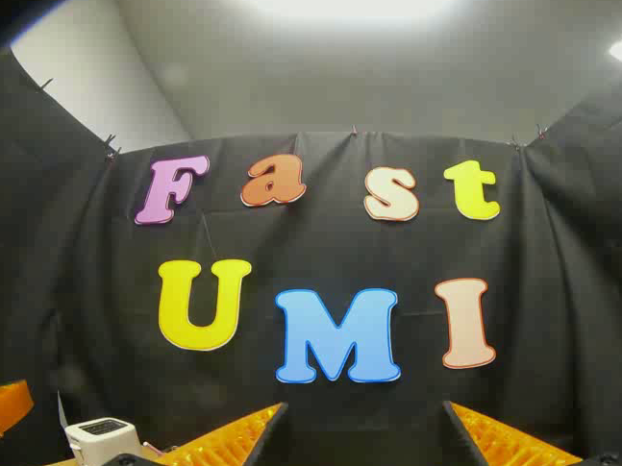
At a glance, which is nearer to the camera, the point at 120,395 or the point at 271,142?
the point at 120,395

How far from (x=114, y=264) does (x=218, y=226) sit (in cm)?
45.3

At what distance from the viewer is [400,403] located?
2.343 feet

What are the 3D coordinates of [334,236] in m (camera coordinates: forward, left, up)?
(0.943, -0.070, -0.013)

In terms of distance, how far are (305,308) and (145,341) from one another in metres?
0.558

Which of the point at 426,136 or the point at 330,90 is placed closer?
the point at 426,136

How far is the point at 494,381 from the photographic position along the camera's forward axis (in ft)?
2.266

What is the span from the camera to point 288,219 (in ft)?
3.229

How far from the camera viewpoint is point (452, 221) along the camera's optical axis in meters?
0.912

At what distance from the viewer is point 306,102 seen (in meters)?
2.438

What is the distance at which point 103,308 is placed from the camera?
3.004ft

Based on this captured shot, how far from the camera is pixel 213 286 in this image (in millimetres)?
919

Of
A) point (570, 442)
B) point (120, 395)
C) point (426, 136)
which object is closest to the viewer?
point (570, 442)

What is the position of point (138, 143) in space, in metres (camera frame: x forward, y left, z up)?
(2.204, 1.463, 0.888)

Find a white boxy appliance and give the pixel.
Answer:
(101, 438)

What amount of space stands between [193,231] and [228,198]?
17.1 cm

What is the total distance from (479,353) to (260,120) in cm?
264.7

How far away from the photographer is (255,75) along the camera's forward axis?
7.087ft
